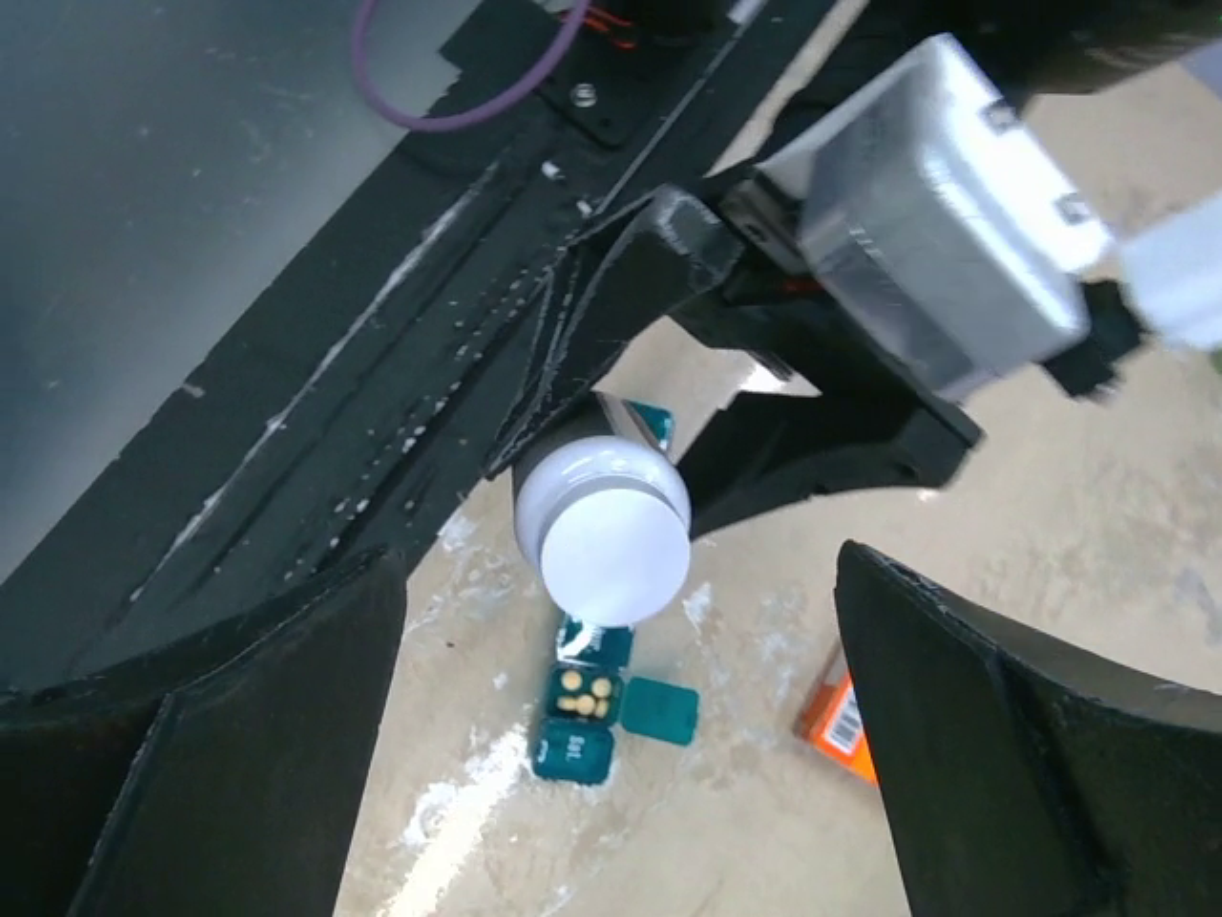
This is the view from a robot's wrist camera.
breadth of the small white bottle at pixel 600,497 = 4.7 centimetres.
the small white bottle at pixel 600,497 z-depth = 18.6 centimetres.
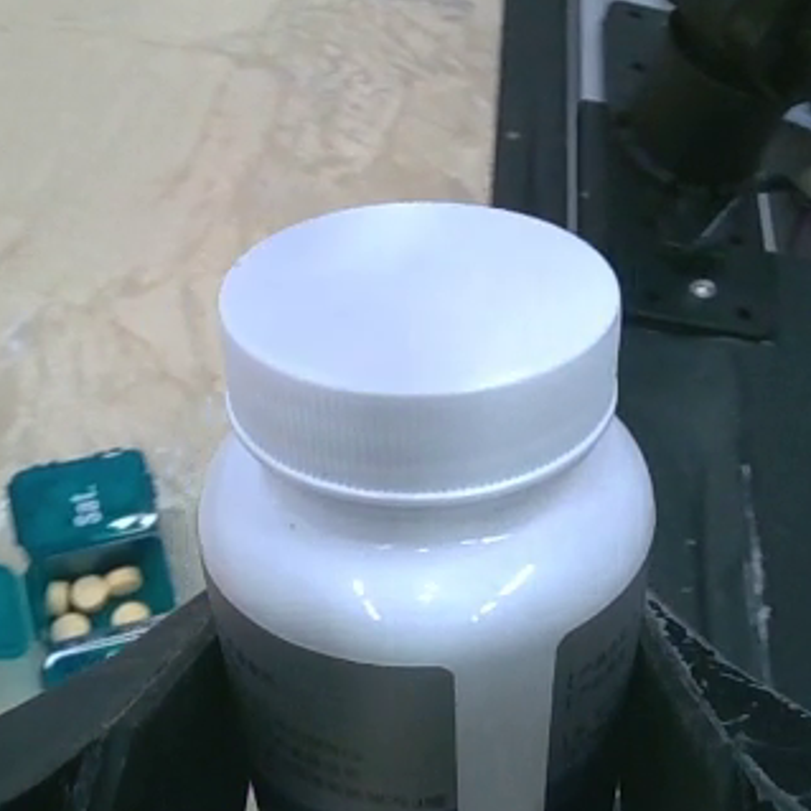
breadth of the cap at pixel 420,349 = 3.6 centimetres.
the small white bottle z-depth = 8.9 centimetres.
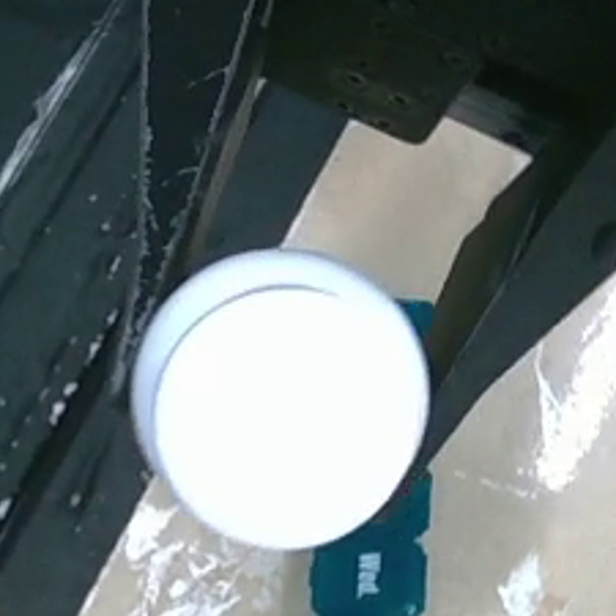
breadth of the white cap at pixel 280,381 = 4.4 centimetres.
the white cap at pixel 280,381 z-depth = 15.6 centimetres.
